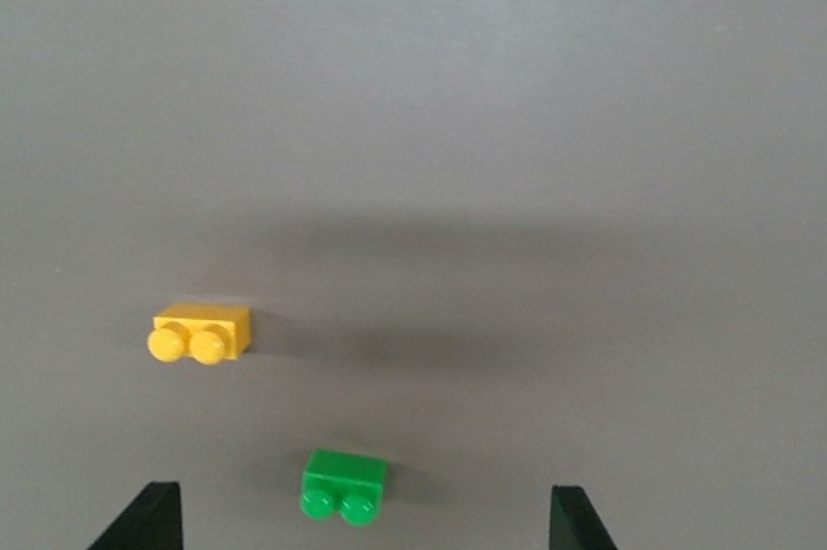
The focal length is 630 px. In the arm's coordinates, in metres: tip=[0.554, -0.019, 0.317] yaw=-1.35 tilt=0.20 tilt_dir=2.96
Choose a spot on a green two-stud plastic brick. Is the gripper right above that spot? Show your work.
Green two-stud plastic brick: at (345, 484)
Where the gripper would land: (427, 230)
Error right in the image: about -0.066 m
Error up in the image: about -0.194 m
Image right, in the arm's axes = (cos(yaw), sin(yaw)) = (cos(-1.35), sin(-1.35)) = (0.219, -0.976)
Image up, in the arm's axes = (-sin(yaw), cos(yaw)) = (0.976, 0.219)
Move = error right * image right + error up * image up = -0.066 * (0.219, -0.976) + (-0.194) * (0.976, 0.219) = (-0.204, 0.022) m
New position = tip + move = (0.554, -0.019) + (-0.204, 0.022) = (0.350, 0.003) m
Length of the move = sqrt((-0.204)^2 + 0.022^2) = 0.205 m
Lined up (within 0.02 m)? 0.205 >= 0.02, so no
